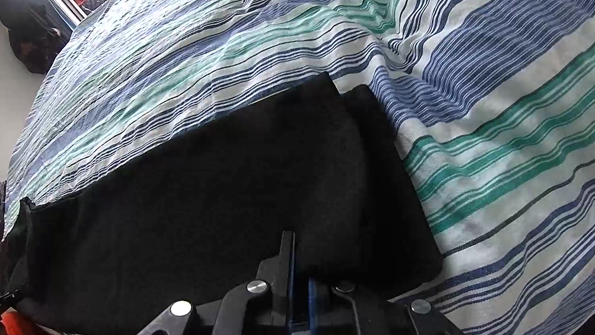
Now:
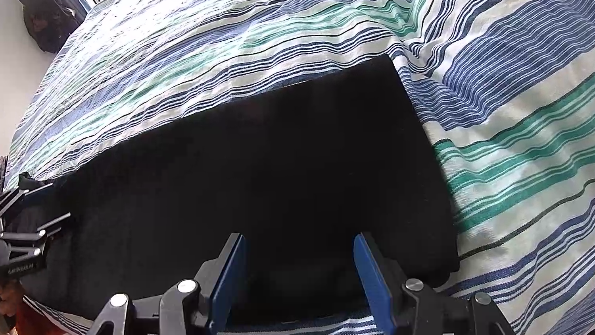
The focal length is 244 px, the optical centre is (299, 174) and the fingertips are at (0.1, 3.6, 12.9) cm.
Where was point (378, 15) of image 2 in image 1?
[355, 14]
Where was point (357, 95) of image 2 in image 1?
[334, 102]
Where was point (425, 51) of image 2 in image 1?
[403, 47]
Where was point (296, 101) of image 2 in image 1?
[281, 109]
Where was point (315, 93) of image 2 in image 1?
[298, 101]
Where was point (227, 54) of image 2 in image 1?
[209, 67]
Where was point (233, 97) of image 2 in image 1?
[217, 112]
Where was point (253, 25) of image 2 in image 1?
[233, 35]
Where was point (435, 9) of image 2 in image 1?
[411, 4]
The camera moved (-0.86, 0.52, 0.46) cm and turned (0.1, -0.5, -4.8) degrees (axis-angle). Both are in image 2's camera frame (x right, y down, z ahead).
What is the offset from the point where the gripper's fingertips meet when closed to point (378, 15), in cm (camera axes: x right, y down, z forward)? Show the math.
Match in image 1: (355, 14)
Lens distortion: too large to triangulate
Depth ≈ 21.8 cm
Right of the camera ≈ 8.8 cm
Down from the camera ≈ -17.6 cm
From the fingertips = (right, down, depth) - fingertips = (8.8, -17.6, 21.8) - (0.1, 3.6, 12.9) = (8.7, -21.2, 8.9) cm
Is that point where the fingertips would close? no
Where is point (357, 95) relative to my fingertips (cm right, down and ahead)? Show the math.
Match in image 1: (334, 102)
Lens distortion: too large to triangulate
Depth ≈ 14.4 cm
Right of the camera ≈ 3.7 cm
Down from the camera ≈ -4.9 cm
From the fingertips = (right, down, depth) - fingertips = (3.7, -4.9, 14.4) - (0.1, 3.6, 12.9) = (3.6, -8.5, 1.5) cm
Is that point where the fingertips would close? no
